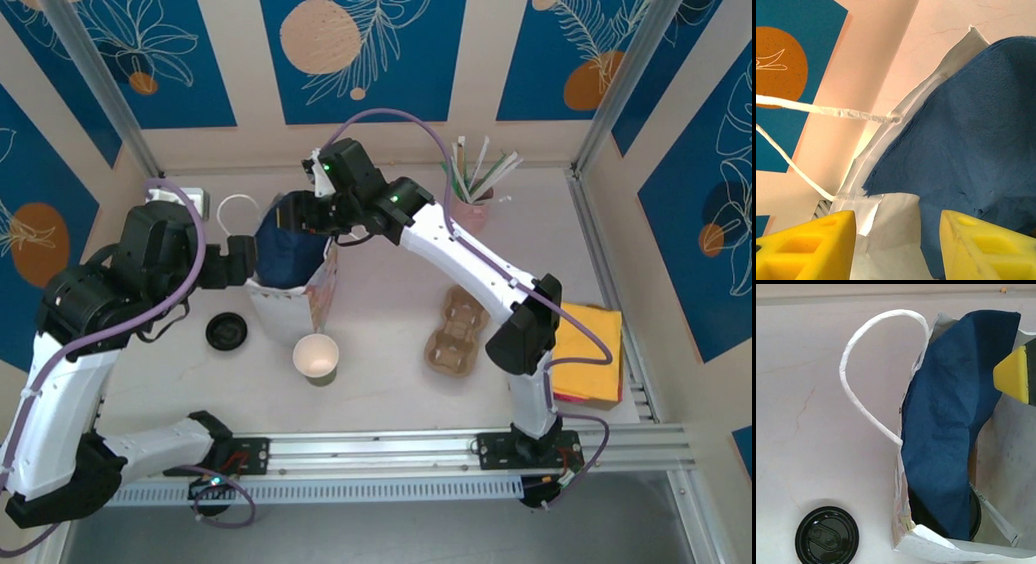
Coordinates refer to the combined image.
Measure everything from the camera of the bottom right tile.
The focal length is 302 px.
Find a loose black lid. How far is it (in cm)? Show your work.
Position in the image: (826, 538)
Opposite edges: (795, 539), (858, 539)
Size in pixels = 858 - 795 = 63 px
Physical size ≈ 9.0 cm
Depth = focal length · physical size / size in pixels = 302 · 9.0 / 63 = 43.1 cm
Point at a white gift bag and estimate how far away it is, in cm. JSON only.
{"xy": [1027, 453], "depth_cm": 31.1}
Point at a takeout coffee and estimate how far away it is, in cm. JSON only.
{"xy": [973, 514], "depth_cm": 34.7}
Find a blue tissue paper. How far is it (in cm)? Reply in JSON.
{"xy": [950, 422], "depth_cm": 30.3}
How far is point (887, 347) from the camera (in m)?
0.61
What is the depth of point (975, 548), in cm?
22.1
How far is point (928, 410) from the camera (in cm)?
30.2
